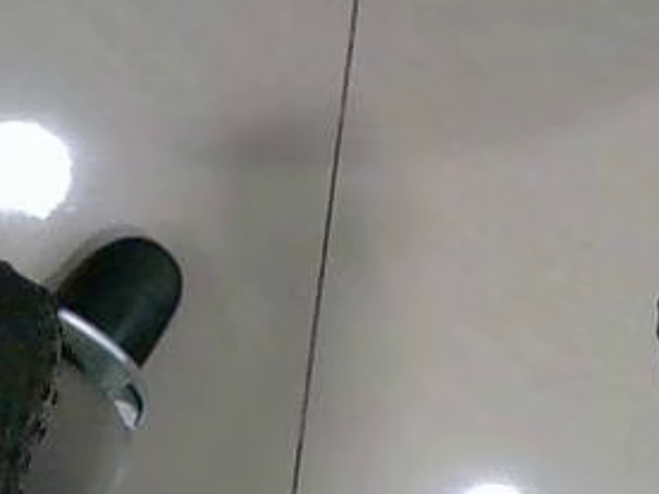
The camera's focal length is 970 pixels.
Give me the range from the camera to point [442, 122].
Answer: about 62.3 centimeters
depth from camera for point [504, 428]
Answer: about 65.7 centimeters
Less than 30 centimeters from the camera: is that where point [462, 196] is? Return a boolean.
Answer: false
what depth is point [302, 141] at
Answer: about 60.6 centimeters
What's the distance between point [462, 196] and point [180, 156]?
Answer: about 18.4 centimeters
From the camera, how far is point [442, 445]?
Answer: about 64.8 centimeters
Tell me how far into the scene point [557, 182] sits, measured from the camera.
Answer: about 64.7 centimeters
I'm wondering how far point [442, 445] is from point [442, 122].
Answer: about 21.3 centimeters
